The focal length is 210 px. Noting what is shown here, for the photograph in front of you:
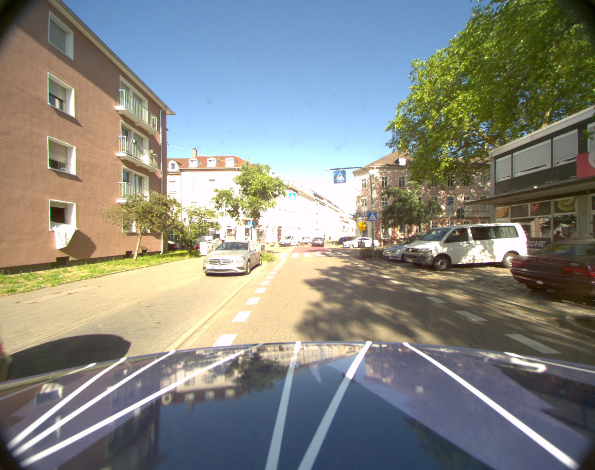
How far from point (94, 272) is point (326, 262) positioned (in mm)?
10914

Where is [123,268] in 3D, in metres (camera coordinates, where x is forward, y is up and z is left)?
(10.35, -1.54, 8.69)

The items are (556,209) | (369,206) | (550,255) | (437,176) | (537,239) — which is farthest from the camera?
(369,206)

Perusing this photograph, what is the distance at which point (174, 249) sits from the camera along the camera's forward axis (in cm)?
2322

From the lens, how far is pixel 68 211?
10.2m

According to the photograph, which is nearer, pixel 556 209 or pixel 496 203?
pixel 556 209

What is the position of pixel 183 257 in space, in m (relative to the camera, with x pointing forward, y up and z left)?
(14.30, -1.40, 7.90)

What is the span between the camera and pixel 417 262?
9.18 meters

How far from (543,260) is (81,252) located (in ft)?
57.9

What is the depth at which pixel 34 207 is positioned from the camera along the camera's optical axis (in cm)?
868

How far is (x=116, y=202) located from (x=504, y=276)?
19.5m

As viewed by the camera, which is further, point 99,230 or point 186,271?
point 99,230

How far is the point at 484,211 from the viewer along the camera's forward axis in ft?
106

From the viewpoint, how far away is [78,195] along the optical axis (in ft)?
34.2

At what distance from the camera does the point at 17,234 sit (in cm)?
814

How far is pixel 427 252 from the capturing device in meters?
8.91

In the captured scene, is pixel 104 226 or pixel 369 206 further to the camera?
pixel 369 206

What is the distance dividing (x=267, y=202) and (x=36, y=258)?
10.6 metres

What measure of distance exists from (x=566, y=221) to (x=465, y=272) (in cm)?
1363

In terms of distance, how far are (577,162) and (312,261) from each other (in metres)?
12.3

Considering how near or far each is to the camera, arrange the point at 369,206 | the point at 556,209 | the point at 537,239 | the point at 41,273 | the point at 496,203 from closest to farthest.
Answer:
the point at 41,273
the point at 556,209
the point at 537,239
the point at 496,203
the point at 369,206

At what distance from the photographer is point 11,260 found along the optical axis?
7924mm

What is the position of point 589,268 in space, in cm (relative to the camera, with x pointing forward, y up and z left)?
(416, -62, -579)
